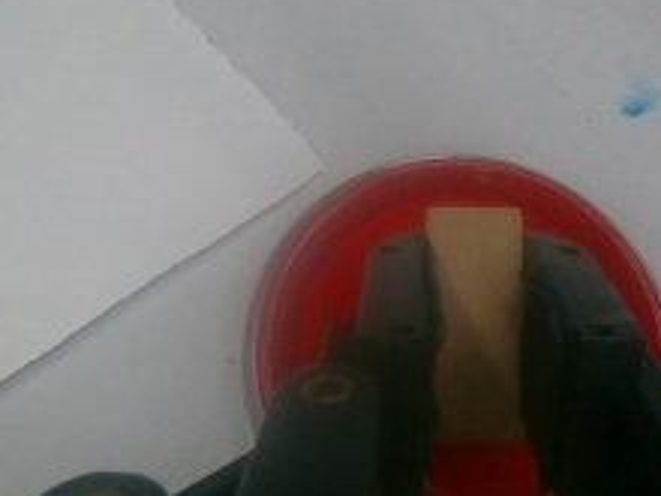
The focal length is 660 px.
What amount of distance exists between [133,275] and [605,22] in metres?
0.128

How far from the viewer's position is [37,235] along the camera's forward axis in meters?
0.141

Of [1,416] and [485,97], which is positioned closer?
[1,416]

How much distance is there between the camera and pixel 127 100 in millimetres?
153

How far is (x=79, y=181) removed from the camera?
0.477 feet

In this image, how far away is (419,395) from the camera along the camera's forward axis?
0.076 metres

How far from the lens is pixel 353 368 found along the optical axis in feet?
0.252

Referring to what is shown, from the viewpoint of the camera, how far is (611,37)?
0.521 feet

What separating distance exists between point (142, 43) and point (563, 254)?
0.113 meters

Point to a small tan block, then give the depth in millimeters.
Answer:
(476, 317), 94 millimeters

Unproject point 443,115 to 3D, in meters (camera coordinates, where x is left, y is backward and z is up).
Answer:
(-0.026, -0.150, 0.031)

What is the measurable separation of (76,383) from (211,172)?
50mm

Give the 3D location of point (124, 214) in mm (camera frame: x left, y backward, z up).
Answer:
(42, -142, 7)

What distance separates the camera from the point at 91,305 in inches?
5.30

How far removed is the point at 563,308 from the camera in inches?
3.05

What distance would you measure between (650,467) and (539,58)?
118 mm

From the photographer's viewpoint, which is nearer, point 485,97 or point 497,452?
point 497,452

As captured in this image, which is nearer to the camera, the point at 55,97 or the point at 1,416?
the point at 1,416
